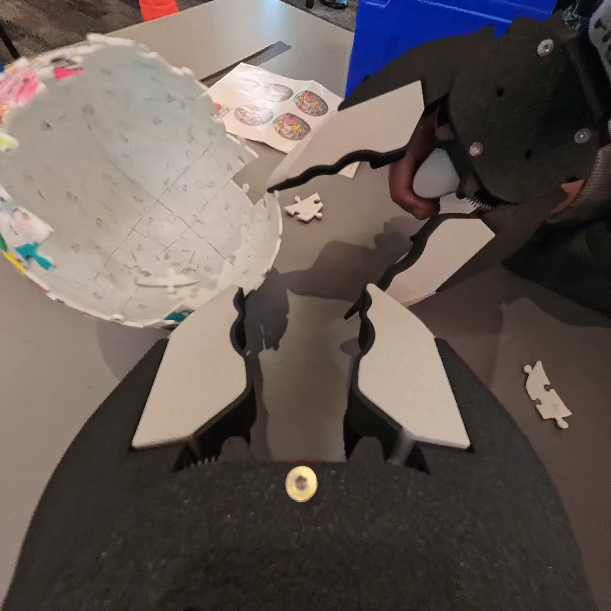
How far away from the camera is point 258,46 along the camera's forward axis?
0.381m

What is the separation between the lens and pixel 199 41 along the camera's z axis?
1.200 ft

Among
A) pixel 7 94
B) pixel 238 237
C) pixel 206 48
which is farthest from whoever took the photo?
pixel 206 48

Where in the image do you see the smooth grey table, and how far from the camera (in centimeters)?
[49, 396], 15.6 centimeters

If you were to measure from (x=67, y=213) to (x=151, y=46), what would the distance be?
40.4 centimetres

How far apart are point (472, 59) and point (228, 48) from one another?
40.8 centimetres

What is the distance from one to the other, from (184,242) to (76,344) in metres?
0.101

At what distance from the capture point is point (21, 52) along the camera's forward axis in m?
1.393

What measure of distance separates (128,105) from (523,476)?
0.621 ft

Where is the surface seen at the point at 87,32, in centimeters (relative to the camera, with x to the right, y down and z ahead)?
(-133.3, -167.2, 156.9)

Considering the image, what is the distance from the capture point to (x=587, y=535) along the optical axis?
6.21 inches

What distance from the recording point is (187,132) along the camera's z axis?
140mm

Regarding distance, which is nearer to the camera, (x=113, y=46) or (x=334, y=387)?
(x=113, y=46)

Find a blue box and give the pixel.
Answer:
[413,39]

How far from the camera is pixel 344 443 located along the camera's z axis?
16.4cm

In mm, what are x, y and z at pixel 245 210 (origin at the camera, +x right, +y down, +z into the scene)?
(-41, -64, 174)

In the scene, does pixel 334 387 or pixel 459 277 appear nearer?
pixel 459 277

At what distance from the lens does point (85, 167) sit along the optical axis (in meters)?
0.113

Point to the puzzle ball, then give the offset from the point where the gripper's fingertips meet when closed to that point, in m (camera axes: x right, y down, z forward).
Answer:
(132, 185), offset (-0.091, -0.055, -0.006)

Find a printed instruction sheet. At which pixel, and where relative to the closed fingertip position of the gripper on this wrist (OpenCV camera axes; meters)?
(274,109), offset (-0.037, -0.232, 0.172)

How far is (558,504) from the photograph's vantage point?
0.050 m
